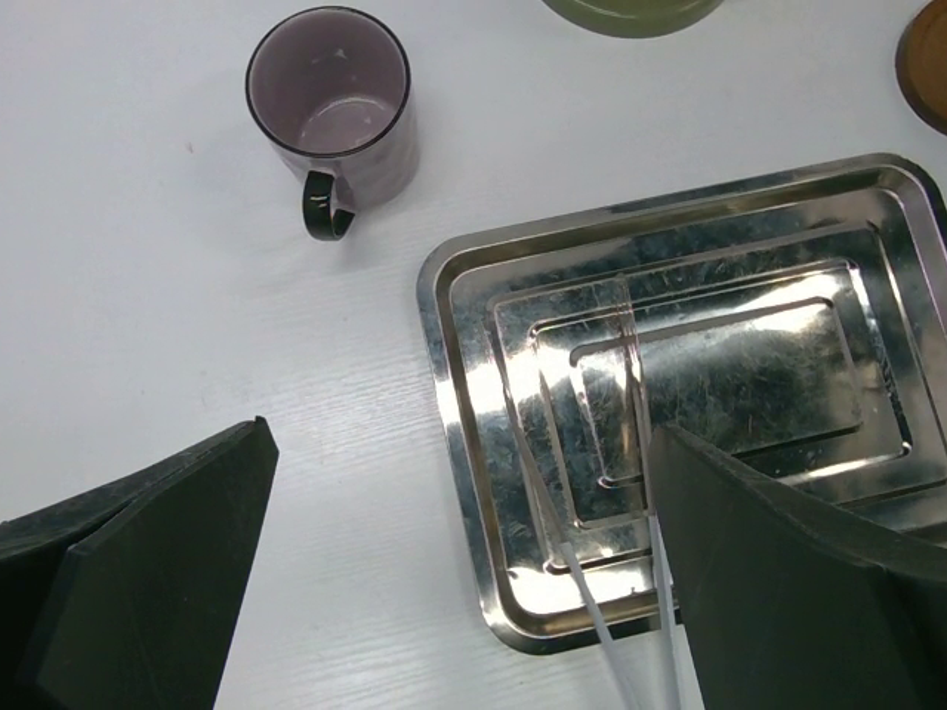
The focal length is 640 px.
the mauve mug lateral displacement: Left by 0.090 meters.
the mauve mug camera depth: 0.376 meters.
